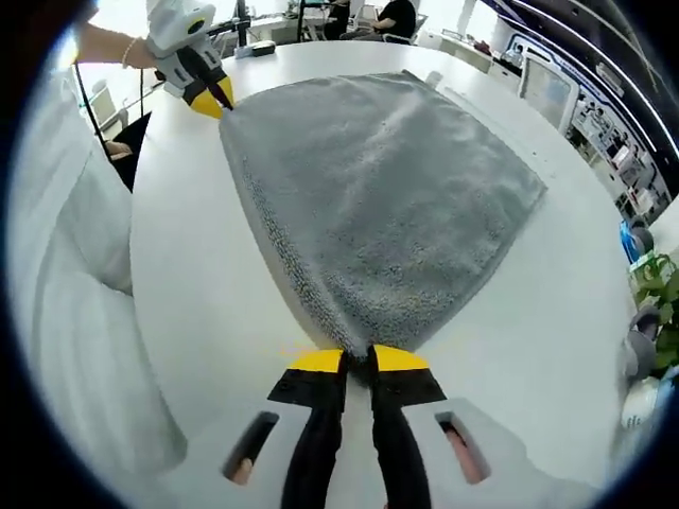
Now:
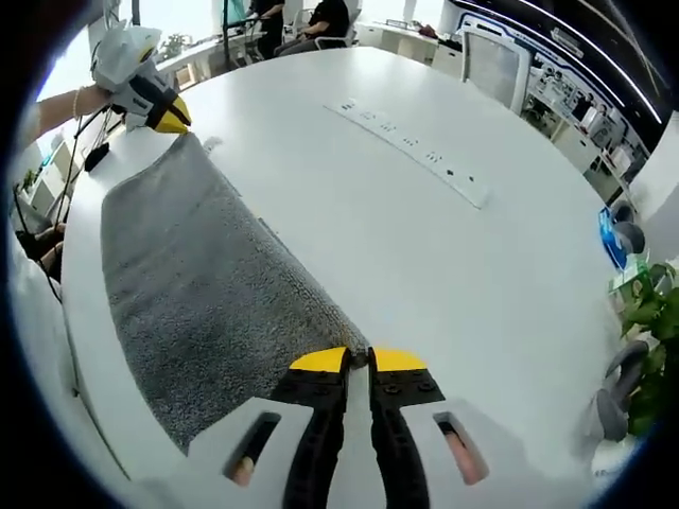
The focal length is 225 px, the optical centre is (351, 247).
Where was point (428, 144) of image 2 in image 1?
[518, 134]
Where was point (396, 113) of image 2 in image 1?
[494, 110]
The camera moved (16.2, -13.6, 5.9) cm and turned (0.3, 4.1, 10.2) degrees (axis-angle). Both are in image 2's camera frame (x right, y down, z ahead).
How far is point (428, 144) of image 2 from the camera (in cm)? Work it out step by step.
Match in image 1: (518, 134)
Lens distortion: too large to triangulate
Estimated depth ≈ 28.7 cm
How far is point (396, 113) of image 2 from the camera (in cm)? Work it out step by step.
Match in image 1: (494, 110)
Lens distortion: too large to triangulate
Estimated depth ≈ 32.6 cm
